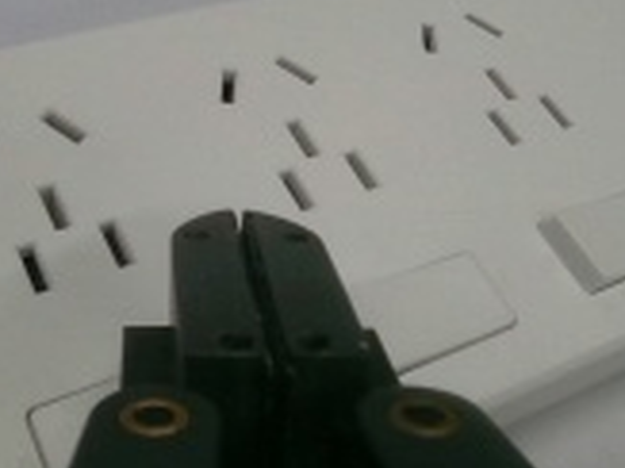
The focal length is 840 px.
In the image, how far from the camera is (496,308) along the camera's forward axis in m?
0.133

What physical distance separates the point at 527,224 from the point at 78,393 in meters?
0.079

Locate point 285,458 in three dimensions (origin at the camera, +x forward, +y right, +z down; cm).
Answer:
(7.9, -0.3, 2.1)

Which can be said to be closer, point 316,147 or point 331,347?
point 331,347

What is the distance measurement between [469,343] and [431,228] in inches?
0.80

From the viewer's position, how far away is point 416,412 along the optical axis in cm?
7.7

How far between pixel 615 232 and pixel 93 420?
0.347 feet

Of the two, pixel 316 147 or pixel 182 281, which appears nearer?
pixel 182 281

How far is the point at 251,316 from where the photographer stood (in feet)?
0.279

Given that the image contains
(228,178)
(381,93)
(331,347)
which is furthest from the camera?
(381,93)

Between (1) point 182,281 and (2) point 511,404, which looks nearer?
(1) point 182,281

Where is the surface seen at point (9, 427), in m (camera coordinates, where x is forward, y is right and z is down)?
(0.101, -0.038, 0.025)

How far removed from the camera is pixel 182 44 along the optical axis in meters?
0.146

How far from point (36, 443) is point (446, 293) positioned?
6.5 centimetres

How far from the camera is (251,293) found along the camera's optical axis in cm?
9.1

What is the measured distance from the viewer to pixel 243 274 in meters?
0.092

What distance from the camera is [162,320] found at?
108 millimetres

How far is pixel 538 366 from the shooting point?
0.429 ft

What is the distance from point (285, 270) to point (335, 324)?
0.011 meters

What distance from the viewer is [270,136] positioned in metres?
0.140

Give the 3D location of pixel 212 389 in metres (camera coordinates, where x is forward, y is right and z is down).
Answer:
(0.079, -0.010, 0.015)

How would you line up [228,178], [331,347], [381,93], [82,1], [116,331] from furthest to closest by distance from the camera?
1. [82,1]
2. [381,93]
3. [228,178]
4. [116,331]
5. [331,347]

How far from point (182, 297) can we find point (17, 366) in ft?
0.108
